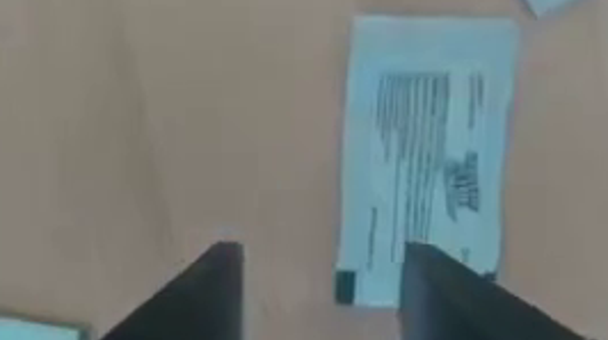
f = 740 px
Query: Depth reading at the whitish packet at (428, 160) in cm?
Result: From where the picture was taken, the whitish packet at (428, 160) is about 14.4 centimeters away.
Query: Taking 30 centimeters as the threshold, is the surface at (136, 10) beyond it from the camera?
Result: no
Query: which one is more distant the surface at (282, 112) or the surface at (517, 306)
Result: Between the surface at (282, 112) and the surface at (517, 306), the object deeper in the scene is the surface at (282, 112).
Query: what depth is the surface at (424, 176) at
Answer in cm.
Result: Measured from the camera, the surface at (424, 176) is 14.4 centimeters away.
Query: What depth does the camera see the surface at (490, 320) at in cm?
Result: The surface at (490, 320) lies at roughly 8.0 centimeters from the camera.
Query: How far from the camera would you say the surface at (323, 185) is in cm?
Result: The estimated depth of the surface at (323, 185) from the camera is 14.6 centimeters.
